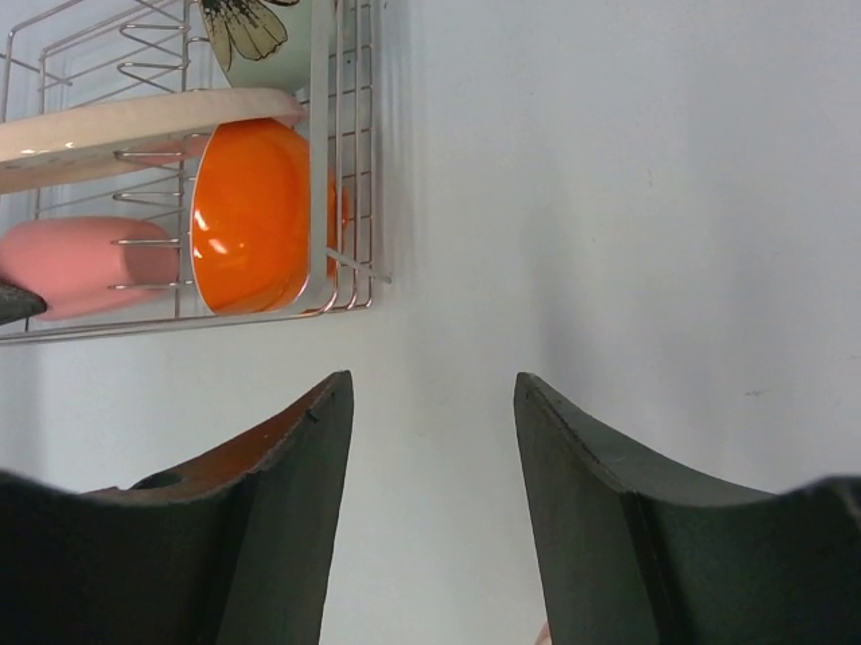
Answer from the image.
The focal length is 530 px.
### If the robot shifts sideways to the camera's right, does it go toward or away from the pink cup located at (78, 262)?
away from

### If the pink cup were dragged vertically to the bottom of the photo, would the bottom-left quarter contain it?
yes

